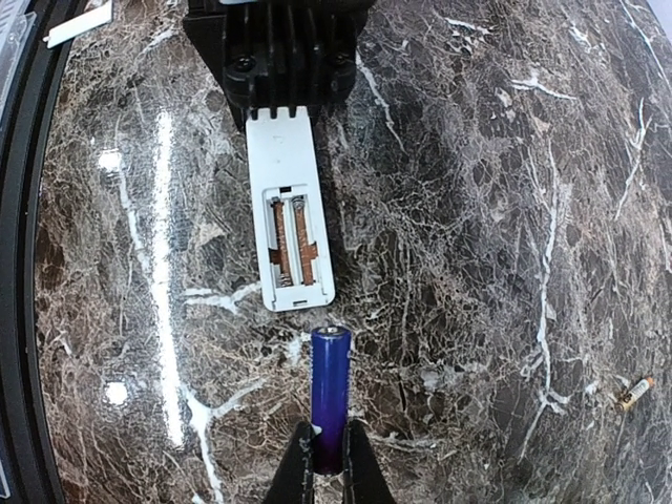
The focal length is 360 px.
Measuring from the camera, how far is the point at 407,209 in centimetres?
20.6

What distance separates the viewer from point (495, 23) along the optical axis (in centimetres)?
23.7

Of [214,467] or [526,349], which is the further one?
[526,349]

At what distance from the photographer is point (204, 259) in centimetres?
19.2

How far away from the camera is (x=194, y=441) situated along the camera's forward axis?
0.579 feet

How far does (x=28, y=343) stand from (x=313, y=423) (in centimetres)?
20.8

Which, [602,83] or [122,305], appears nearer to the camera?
[122,305]

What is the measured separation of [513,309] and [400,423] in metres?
0.10

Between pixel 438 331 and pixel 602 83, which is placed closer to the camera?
pixel 438 331

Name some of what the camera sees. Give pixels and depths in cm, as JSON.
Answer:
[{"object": "battery", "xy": [329, 394], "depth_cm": 8.5}]

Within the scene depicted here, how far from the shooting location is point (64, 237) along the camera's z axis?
0.18 m

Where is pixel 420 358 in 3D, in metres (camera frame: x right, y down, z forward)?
(0.054, 0.060, 0.195)

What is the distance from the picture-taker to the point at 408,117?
0.704 feet

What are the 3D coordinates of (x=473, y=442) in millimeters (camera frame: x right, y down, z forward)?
(91, 118, 190)

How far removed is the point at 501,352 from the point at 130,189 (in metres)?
0.25

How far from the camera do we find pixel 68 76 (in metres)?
0.20

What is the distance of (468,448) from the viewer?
18.9 cm

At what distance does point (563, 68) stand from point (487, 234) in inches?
7.32
